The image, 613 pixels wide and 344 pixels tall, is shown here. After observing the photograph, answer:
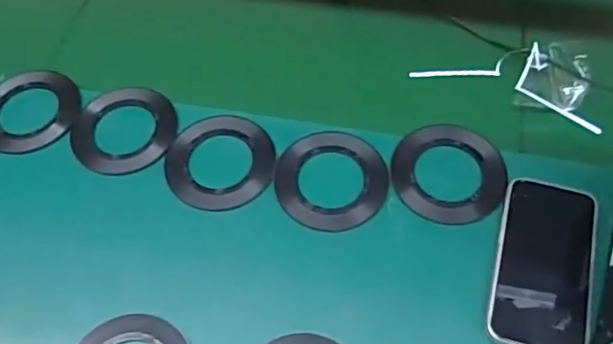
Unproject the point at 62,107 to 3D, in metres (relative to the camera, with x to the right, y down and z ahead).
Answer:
(-0.246, -0.065, 0.571)

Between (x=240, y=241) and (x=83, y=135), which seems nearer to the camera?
(x=240, y=241)

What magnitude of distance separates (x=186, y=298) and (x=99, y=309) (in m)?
0.069

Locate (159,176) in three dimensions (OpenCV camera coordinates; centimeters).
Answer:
(-13.5, 0.4, 52.0)

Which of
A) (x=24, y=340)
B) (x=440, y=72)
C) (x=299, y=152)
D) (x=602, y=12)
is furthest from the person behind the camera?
(x=602, y=12)

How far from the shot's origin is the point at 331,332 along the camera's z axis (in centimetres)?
45.6

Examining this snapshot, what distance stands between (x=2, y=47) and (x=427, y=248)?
1.637 ft

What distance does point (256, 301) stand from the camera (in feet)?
1.547

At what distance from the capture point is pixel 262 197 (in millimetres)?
508

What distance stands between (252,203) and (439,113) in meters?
0.215

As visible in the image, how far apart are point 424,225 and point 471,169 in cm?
7.2

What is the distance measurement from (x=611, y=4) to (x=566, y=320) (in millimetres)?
719

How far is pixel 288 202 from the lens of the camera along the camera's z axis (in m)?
0.505

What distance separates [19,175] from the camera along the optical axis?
528mm

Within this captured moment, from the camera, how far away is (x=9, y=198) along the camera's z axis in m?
0.514

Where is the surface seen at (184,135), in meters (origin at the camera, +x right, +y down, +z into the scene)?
(-0.115, -0.034, 0.536)

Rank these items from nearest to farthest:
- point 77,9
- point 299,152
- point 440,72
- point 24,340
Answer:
point 24,340
point 299,152
point 440,72
point 77,9

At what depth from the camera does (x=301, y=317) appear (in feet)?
1.523

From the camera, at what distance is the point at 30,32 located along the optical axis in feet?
2.084

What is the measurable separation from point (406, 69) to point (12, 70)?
41.7 cm

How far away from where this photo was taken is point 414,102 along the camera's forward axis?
0.586 metres

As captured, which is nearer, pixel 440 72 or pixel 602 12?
pixel 440 72

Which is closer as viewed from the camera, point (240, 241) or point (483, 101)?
point (240, 241)
